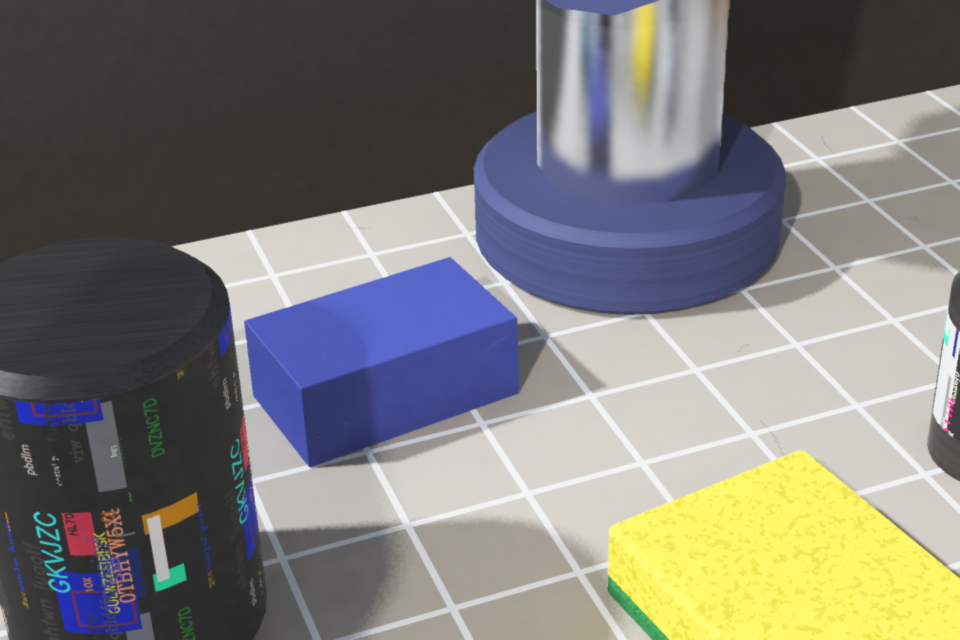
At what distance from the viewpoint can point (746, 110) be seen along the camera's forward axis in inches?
33.90

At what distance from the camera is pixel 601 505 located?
52.0 cm

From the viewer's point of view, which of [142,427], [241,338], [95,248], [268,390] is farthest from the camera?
[241,338]

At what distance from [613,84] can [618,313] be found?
8.5cm

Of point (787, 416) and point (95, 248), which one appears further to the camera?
point (787, 416)

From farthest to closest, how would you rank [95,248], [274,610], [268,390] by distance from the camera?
[268,390]
[274,610]
[95,248]

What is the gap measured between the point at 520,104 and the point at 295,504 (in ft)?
1.110

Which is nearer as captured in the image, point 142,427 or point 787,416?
point 142,427

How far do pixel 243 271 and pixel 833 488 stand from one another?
0.262 meters

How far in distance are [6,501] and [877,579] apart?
232 mm

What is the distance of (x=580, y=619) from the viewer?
0.477 meters

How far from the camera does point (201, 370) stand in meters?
0.410

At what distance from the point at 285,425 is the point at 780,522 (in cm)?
17.1

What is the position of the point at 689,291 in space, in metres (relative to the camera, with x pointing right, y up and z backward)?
(0.077, 0.010, -0.604)

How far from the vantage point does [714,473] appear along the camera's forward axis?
53.2 centimetres

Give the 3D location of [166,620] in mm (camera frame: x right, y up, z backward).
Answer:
(-83, -80, -436)

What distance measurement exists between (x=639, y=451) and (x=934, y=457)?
9.5cm

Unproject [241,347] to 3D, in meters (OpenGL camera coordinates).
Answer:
(-0.087, -0.010, -0.599)

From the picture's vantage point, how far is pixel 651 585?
0.458m

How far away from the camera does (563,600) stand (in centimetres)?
48.4

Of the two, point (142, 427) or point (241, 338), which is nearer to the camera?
point (142, 427)

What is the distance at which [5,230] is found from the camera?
2.440 feet

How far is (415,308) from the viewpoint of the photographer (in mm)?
559
